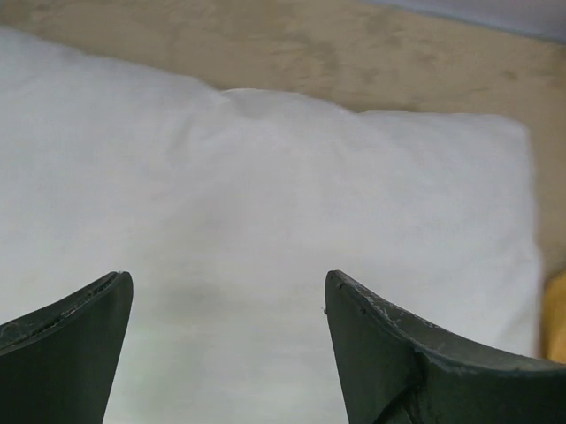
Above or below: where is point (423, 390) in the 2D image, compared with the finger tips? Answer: Below.
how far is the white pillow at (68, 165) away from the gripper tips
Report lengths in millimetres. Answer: Approx. 137 mm.
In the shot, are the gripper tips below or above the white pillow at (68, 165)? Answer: Below.
